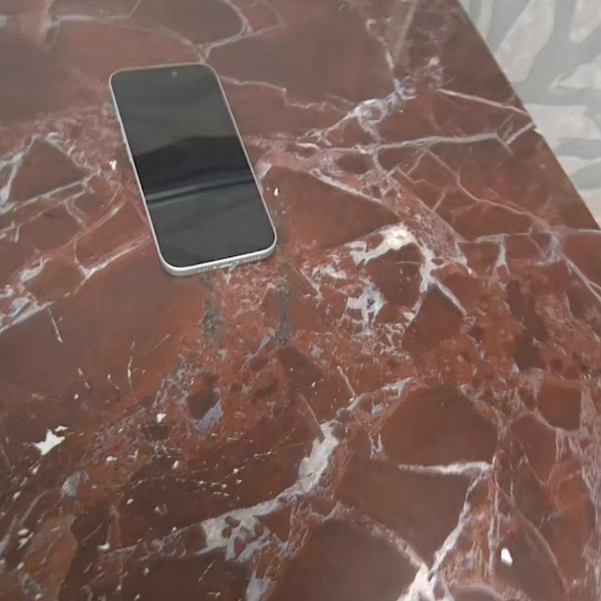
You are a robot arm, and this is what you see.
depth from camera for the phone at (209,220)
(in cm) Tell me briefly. Estimated at 28.2 cm.
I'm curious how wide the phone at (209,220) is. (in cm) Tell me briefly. Around 7.1 cm across.
